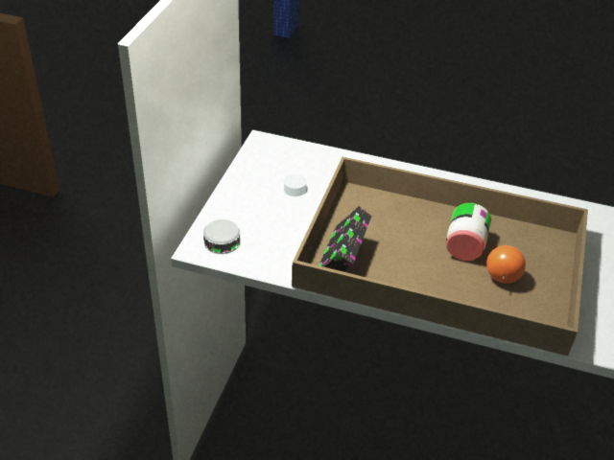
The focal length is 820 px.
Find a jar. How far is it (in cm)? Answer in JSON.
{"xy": [468, 231], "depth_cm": 183.3}
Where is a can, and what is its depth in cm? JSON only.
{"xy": [222, 236], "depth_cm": 187.2}
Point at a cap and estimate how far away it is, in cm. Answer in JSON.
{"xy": [295, 185], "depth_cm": 202.9}
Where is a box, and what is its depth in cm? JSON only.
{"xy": [345, 241], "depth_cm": 178.0}
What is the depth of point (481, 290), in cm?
181.7
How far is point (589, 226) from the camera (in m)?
1.996
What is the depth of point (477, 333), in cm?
172.8
